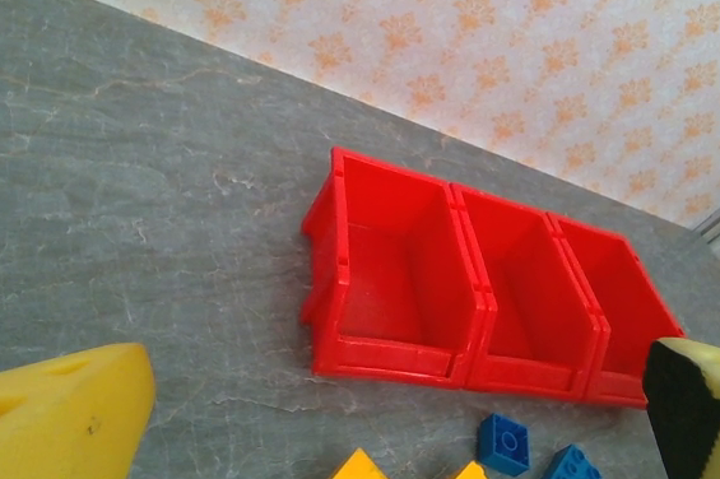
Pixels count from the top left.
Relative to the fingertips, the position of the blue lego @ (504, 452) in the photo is lower.
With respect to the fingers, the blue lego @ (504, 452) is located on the right.
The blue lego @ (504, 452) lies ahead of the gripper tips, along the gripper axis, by 18 cm.
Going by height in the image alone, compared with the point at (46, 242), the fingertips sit lower.
